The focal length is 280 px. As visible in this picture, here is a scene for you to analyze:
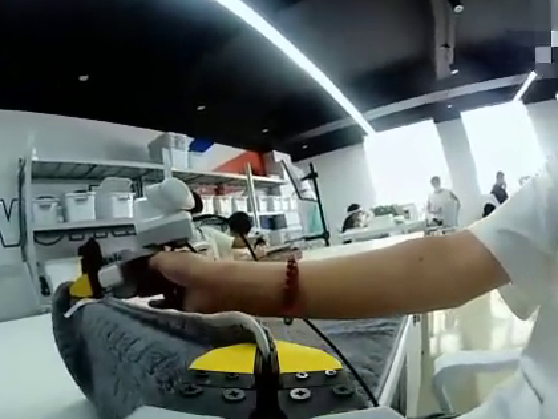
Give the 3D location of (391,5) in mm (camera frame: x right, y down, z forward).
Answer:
(1237, -2170, 2237)

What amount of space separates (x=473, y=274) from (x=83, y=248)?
288.4 cm

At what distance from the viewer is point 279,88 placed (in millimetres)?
3682

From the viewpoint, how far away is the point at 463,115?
4.89 meters

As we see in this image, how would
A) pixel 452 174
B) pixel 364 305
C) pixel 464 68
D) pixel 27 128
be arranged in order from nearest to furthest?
1. pixel 364 305
2. pixel 27 128
3. pixel 464 68
4. pixel 452 174

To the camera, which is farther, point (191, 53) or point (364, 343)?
point (191, 53)

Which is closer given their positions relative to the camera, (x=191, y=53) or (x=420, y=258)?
(x=420, y=258)

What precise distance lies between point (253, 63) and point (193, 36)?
90.3 cm

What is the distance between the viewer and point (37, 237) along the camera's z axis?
6.303 ft

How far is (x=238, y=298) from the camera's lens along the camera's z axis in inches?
9.99

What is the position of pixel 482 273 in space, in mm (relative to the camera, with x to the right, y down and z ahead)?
(215, 64, 231)

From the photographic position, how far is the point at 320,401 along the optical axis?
6.8 cm

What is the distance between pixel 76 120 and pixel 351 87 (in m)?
3.93

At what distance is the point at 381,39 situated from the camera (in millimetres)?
2891

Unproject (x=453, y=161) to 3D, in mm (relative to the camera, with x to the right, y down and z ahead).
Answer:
(3727, -1032, 5070)

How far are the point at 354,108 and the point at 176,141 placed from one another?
8.919 ft

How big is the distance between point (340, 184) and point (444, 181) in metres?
2.36

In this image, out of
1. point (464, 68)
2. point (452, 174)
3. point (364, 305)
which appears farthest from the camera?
point (452, 174)

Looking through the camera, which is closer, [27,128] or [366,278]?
[366,278]

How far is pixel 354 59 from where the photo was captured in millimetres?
3330

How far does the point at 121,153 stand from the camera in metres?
3.01

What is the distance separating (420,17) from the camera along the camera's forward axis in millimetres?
2409

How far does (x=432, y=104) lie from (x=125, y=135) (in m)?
5.51
